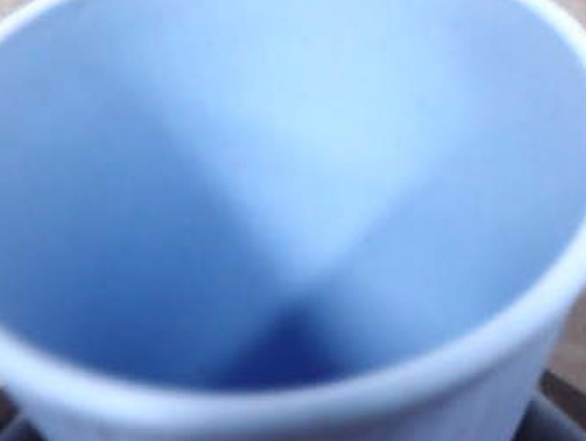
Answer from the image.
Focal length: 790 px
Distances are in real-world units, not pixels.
How far is the spot at pixel [404, 18] to the spot at pixel [469, 272]? Reply in plain English. Best guess: 3.8 cm.
Work out how far the spot at pixel [256, 109] is from the camera's viewpoint. Reply in plain English. Roughly 12.4 cm from the viewpoint.
Distance of the spot at pixel [404, 18] from camera < 26 cm? Yes
Would the spot at pixel [0, 359] be more than 2.9 cm from the camera in this shot? Yes
I'd like to know which is nearer the camera: the spot at pixel [497, 431] or the spot at pixel [499, 174]. Reply in plain English. The closer one is the spot at pixel [497, 431].
Between the spot at pixel [469, 272] and the spot at pixel [161, 399], what's closest to the camera? Reply in plain English. The closer one is the spot at pixel [161, 399].
